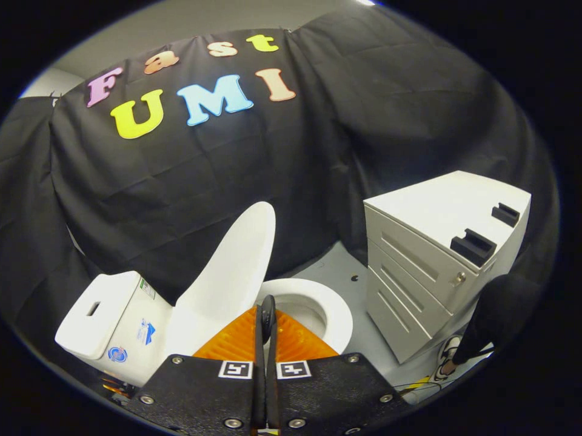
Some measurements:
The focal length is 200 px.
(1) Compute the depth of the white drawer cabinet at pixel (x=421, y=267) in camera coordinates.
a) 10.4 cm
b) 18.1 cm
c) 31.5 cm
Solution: c
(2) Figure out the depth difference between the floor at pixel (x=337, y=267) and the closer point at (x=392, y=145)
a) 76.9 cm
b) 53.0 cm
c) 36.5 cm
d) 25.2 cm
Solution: d
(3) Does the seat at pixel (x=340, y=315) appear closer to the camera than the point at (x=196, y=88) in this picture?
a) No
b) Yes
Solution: b
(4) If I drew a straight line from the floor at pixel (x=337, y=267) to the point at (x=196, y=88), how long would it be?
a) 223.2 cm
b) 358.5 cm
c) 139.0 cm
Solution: c
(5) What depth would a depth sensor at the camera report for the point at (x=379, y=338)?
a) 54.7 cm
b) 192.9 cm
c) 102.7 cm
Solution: a
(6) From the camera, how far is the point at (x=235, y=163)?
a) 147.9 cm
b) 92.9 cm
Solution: b
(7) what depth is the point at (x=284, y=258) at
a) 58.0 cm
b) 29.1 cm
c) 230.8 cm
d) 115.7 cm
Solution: d
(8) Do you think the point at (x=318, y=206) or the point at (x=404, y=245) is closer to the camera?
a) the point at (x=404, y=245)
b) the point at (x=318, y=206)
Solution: a
